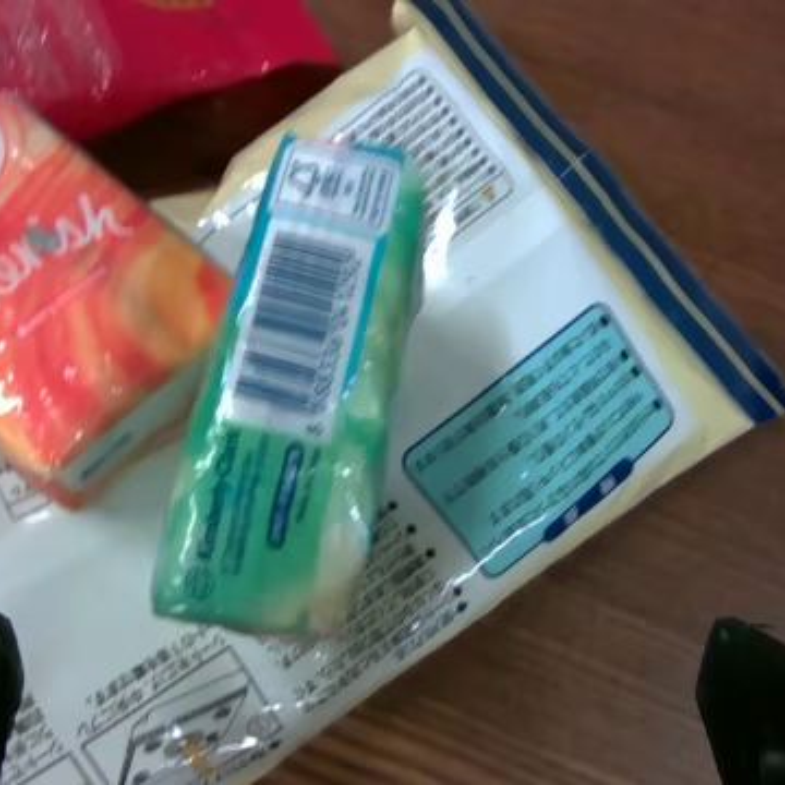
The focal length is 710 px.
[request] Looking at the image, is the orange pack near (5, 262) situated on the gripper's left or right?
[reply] left
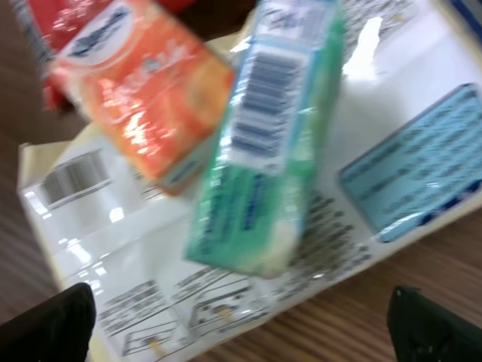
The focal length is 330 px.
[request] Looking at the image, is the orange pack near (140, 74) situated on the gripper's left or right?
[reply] left
